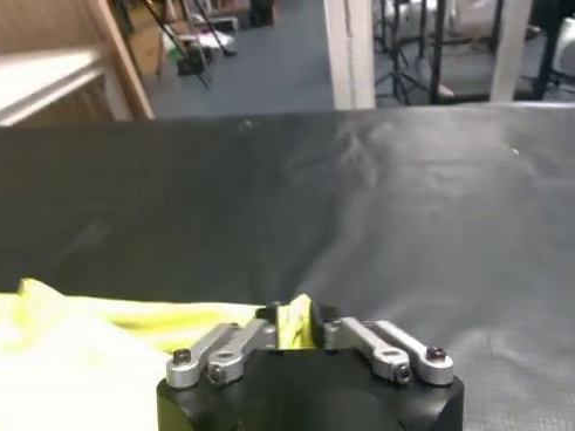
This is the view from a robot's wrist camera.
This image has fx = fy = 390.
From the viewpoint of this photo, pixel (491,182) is 32 cm away.
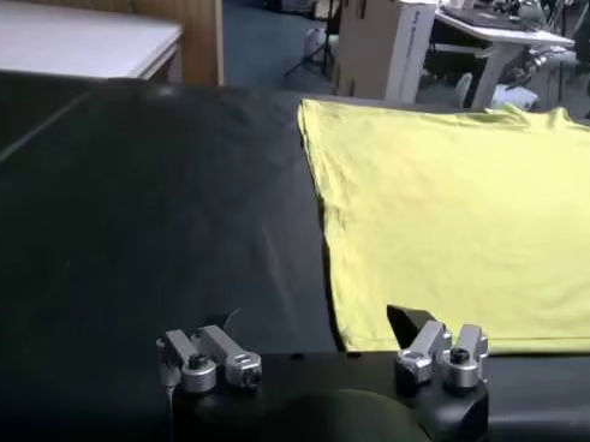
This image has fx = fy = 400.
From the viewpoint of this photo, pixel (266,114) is 60 cm away.
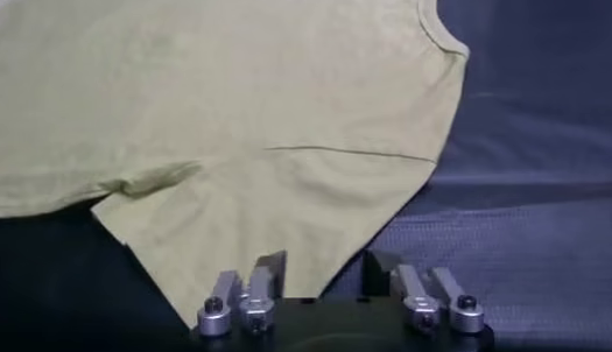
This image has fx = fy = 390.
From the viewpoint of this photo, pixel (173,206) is 28 cm away.
